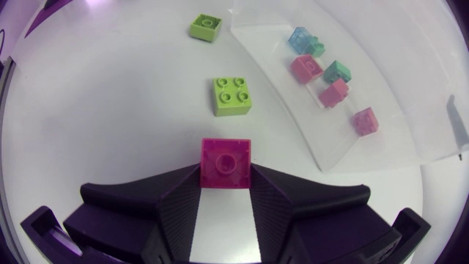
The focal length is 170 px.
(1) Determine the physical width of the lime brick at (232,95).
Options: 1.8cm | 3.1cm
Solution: 3.1cm
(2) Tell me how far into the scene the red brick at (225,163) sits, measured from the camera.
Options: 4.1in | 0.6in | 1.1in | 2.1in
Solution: 4.1in
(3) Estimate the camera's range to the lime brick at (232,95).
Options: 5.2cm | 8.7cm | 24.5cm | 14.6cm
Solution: 14.6cm
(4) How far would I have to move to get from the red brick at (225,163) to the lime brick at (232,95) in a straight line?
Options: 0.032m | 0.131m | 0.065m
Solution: 0.065m
